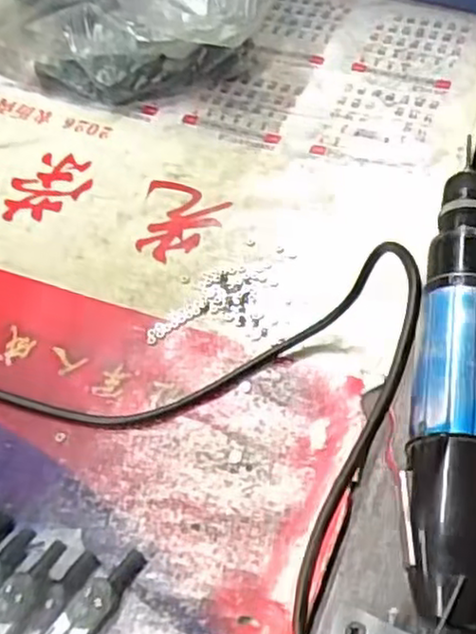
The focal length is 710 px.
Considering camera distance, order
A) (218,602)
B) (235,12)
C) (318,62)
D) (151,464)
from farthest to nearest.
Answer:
(318,62)
(235,12)
(151,464)
(218,602)

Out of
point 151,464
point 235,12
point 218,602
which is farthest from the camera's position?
point 235,12

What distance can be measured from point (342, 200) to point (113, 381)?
151 mm

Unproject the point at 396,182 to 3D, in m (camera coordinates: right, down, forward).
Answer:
(0.087, -0.074, 0.382)

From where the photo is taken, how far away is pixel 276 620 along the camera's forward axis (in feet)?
0.93

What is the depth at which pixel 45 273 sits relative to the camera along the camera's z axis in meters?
0.39

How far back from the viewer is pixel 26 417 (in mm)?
351

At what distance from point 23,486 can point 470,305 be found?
213 mm

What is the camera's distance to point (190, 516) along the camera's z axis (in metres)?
0.31

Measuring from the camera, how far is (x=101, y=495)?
32.4cm

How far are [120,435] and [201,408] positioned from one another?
0.125 feet

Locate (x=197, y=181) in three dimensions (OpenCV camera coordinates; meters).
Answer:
(-0.021, -0.076, 0.408)

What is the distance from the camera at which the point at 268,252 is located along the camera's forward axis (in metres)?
0.37

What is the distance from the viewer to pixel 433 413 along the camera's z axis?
275 millimetres

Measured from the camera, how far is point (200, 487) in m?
0.32

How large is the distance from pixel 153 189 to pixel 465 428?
0.23 meters

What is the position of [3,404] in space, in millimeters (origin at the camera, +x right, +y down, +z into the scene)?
(-108, 41, 355)

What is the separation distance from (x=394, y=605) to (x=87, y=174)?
285 mm

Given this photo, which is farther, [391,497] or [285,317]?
[285,317]

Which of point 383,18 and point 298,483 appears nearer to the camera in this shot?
point 298,483

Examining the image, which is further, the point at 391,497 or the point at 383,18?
the point at 383,18

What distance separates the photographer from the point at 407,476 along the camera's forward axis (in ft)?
0.89

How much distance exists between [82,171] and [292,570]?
0.839ft
